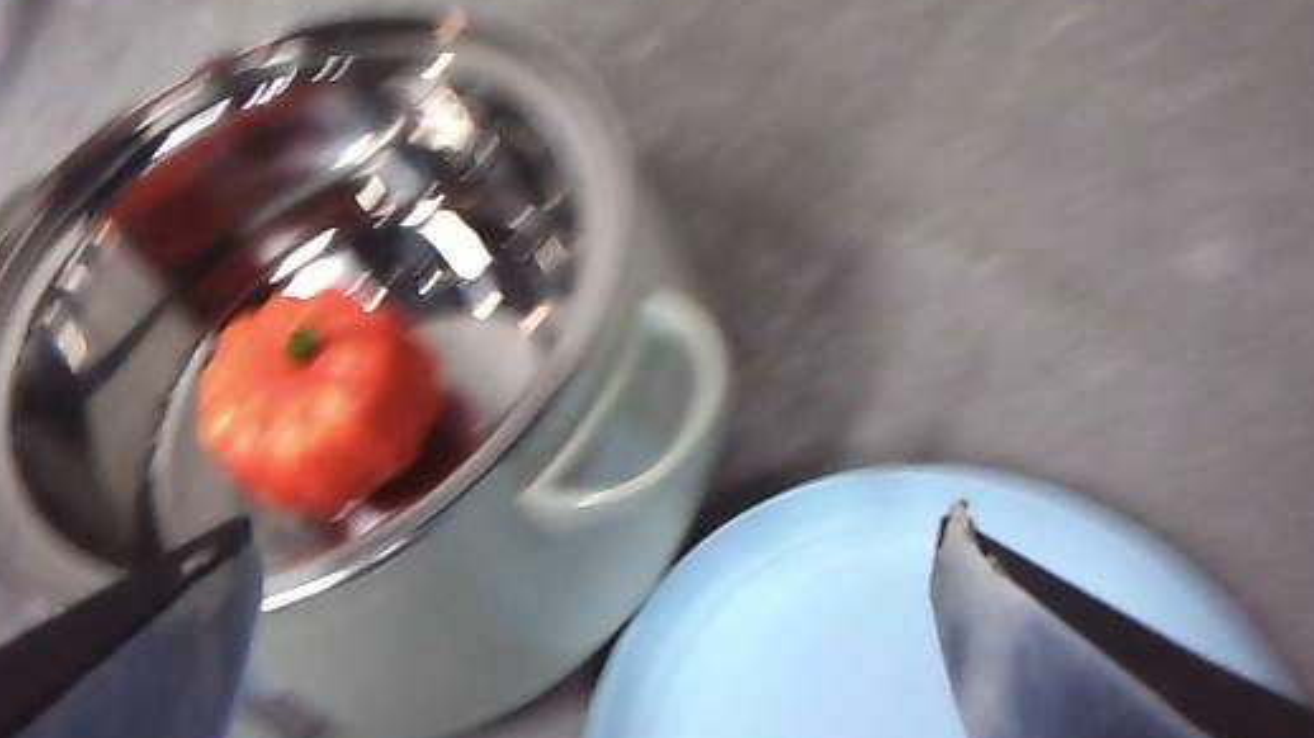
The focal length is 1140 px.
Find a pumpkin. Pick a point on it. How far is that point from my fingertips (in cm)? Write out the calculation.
Where the fingertips would meet: pixel (597, 546), depth ≈ 13.4 cm
Pumpkin: pixel (313, 409), depth ≈ 36.2 cm
Ahead = object depth - fingertip depth = 36.2 - 13.4 = 22.8 cm
Right of the fingertips ≈ -9.0 cm
Down from the fingertips ≈ 0.1 cm
Total distance = √(ahead² + right² + down²) = √(22.8² + (-9.0)² + 0.1²) = 24.5 cm
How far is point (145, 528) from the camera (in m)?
0.405
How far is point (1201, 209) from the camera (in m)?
0.427
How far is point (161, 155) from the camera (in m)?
0.415
